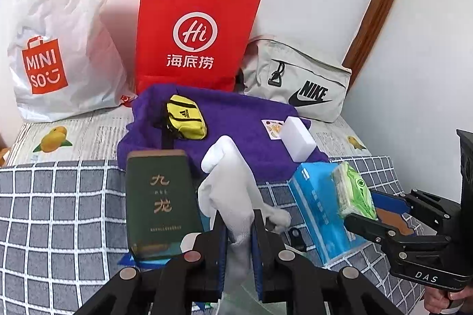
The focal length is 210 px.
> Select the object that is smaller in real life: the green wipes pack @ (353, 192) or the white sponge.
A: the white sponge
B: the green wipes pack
B
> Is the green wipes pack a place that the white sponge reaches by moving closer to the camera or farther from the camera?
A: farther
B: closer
B
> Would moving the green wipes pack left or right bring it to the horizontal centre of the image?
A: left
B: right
A
